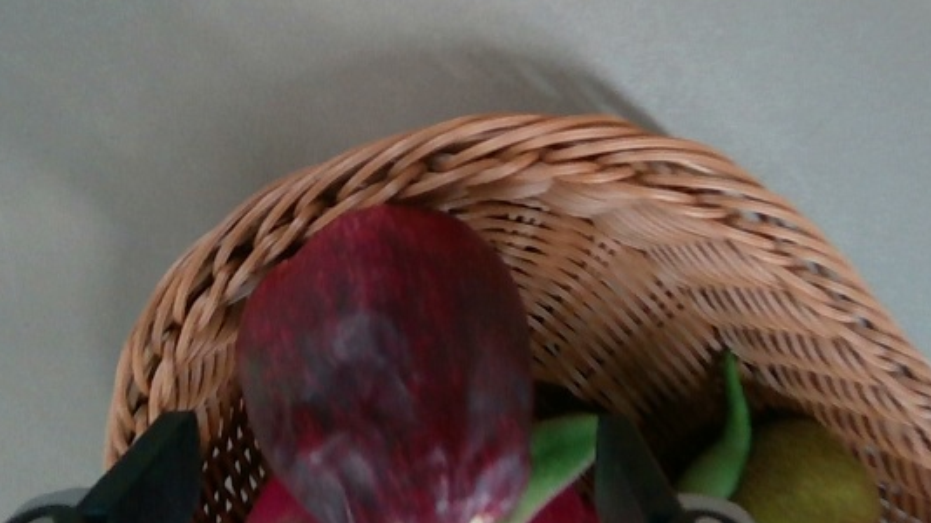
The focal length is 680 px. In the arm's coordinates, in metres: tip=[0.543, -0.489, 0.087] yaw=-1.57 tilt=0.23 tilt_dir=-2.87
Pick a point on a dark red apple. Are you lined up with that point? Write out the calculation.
Dark red apple: pixel (382, 408)
Spot straight below the gripper: (397, 452)
Gap right in the image ≈ -0.002 m
Gap up in the image ≈ 0.025 m
Image right, in the arm's axes = (cos(yaw), sin(yaw)) = (cos(-1.57), sin(-1.57)) = (0.001, -1.000)
Image up, in the arm's axes = (-sin(yaw), cos(yaw)) = (1.000, 0.001)
Move = gap right * image right + gap up * image up = -0.002 * (0.001, -1.000) + 0.025 * (1.000, 0.001) = (0.025, 0.002) m
New position = tip + move = (0.543, -0.489) + (0.025, 0.002) = (0.568, -0.487) m
Length of the move = sqrt(0.025^2 + 0.002^2) = 0.025 m
Lined up (within 0.02 m)? 0.025 >= 0.02, so no
